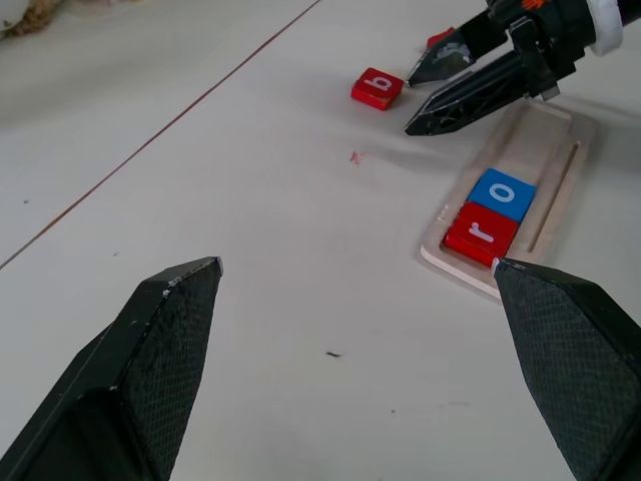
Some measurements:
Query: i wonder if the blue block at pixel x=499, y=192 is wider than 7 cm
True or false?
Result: False.
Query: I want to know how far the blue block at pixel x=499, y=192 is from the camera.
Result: About 0.234 m.
